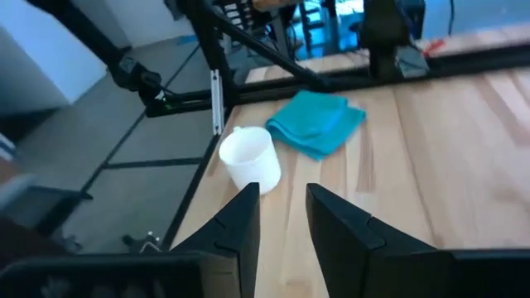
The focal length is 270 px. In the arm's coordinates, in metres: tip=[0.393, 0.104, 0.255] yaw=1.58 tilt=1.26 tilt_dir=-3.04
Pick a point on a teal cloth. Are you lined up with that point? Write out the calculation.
Teal cloth: at (316, 121)
Spot straight below the gripper: below the picture
Offset right in the picture ≈ 0.032 m
Offset up in the picture ≈ 0.382 m
Picture right, in the arm's axes = (cos(yaw), sin(yaw)) = (cos(1.58), sin(1.58)) = (-0.009, 1.000)
Picture up, in the arm's axes = (-sin(yaw), cos(yaw)) = (-1.000, -0.009)
Move = offset right × picture right + offset up × picture up = 0.032 × (-0.009, 1.000) + 0.382 × (-1.000, -0.009) = (-0.382, 0.029) m
Goal = tip + move = (0.393, 0.104) + (-0.382, 0.029) = (0.011, 0.133) m
Length of the move = √((-0.382)² + 0.029²) = 0.383 m
Lined up (within 0.02 m)? 0.383 ≥ 0.02, so no
